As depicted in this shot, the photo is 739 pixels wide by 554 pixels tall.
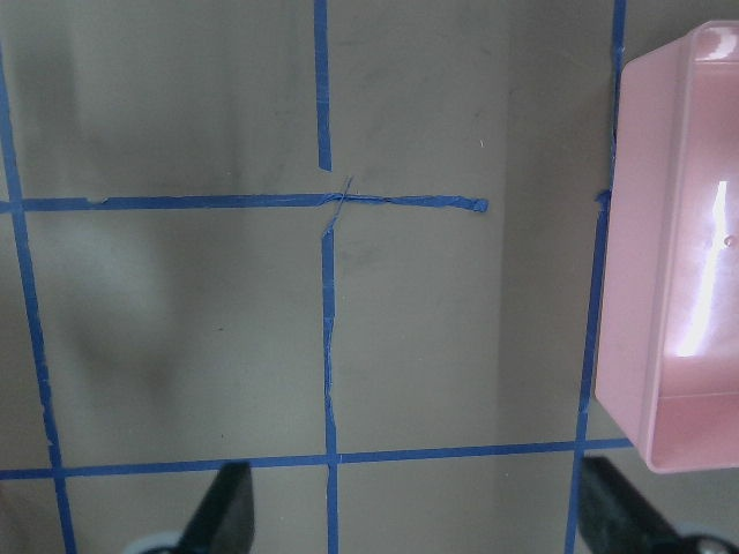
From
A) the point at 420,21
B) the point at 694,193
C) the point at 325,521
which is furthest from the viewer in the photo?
the point at 325,521

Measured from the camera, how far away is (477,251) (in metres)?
0.459

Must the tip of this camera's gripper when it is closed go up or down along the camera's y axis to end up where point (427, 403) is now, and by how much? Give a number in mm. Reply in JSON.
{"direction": "down", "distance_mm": 55}

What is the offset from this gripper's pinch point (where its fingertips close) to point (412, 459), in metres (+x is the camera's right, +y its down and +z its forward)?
(0.027, 0.111, 0.339)

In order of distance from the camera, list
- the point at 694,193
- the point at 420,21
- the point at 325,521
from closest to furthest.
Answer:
the point at 420,21
the point at 694,193
the point at 325,521

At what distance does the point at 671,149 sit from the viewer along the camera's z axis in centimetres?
36.8

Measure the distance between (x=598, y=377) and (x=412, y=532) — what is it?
9.03 inches

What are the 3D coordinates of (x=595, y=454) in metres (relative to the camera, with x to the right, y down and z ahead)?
(0.216, 0.168, 0.515)

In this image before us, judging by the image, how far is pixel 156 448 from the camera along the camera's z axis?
0.476 m

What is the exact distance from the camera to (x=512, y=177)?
1.468ft

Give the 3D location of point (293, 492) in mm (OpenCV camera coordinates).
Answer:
(-71, 198, 497)

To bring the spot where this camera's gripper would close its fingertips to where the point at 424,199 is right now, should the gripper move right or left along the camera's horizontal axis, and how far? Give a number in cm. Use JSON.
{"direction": "right", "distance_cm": 3.2}

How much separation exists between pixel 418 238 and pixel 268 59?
0.604 ft

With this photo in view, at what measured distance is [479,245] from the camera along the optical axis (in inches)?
18.05

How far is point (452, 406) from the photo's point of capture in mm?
491

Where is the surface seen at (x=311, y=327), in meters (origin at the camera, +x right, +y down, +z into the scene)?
(-0.051, 0.041, 0.463)

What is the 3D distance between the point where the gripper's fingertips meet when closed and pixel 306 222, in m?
0.307

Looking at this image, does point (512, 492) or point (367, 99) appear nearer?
point (367, 99)

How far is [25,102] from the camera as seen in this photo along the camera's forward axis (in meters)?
0.404

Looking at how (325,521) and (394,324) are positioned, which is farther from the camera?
(325,521)

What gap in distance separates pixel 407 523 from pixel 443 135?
361 millimetres

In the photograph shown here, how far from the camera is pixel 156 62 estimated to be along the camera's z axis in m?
0.405

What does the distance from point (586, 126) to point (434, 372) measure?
24.5cm

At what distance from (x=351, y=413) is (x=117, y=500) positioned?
0.227 meters

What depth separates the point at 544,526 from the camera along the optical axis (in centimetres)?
52.8

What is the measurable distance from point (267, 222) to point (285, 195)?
0.027 m

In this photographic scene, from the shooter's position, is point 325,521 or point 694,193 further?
point 325,521
